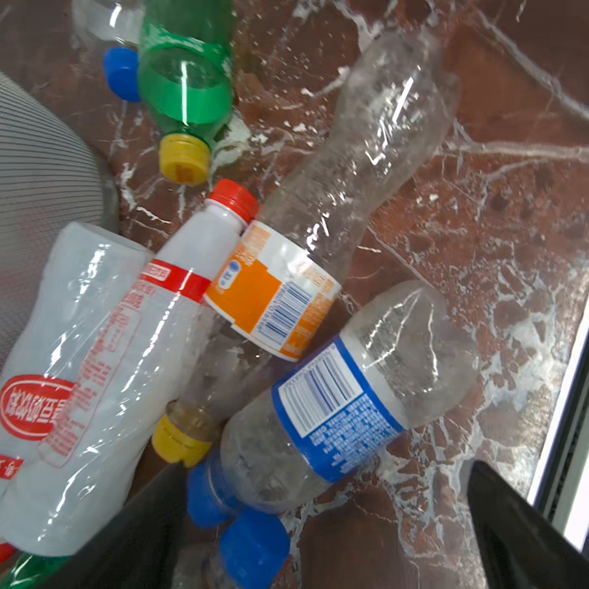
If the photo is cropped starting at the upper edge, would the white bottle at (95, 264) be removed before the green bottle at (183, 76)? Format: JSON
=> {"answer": "no"}
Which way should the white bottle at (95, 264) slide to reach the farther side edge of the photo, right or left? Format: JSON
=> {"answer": "right"}
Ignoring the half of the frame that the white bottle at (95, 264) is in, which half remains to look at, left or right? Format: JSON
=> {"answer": "right"}
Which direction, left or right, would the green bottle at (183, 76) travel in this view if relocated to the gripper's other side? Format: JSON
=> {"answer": "right"}
